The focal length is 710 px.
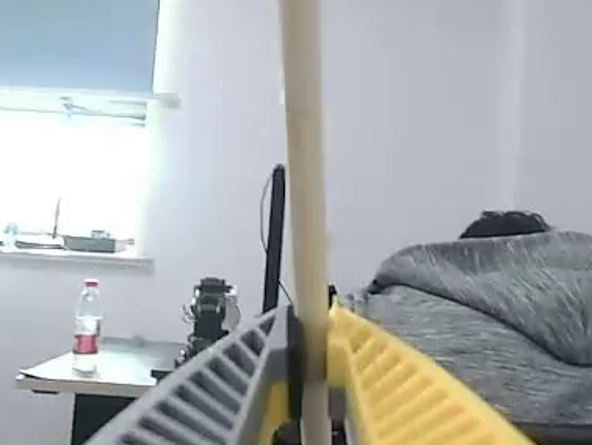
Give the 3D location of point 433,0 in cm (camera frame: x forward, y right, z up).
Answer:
(214.8, 42.2, 68.3)

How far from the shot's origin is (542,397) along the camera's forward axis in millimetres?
782

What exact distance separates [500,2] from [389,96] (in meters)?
0.449

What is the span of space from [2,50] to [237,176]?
2.654 feet

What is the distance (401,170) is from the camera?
2.149 metres

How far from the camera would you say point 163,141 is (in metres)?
2.220

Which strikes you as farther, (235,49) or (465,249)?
(235,49)

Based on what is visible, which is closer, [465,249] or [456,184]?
[465,249]

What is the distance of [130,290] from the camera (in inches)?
86.55

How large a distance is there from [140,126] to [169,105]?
12.1cm

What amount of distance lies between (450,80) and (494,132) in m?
0.208

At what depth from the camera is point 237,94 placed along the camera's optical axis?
2.201 meters

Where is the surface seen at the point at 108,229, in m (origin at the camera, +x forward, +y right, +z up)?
(2.255, -0.578, -0.021)

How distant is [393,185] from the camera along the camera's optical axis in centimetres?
215.1

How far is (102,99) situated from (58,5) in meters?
0.316

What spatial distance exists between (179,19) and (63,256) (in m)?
0.801

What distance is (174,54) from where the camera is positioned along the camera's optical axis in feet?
7.245

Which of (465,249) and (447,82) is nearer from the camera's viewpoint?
(465,249)

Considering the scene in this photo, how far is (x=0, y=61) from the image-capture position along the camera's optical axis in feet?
7.302

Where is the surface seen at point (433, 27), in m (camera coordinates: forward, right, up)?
(2.147, 0.421, 0.600)

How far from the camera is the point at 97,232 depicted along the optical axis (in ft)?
7.369
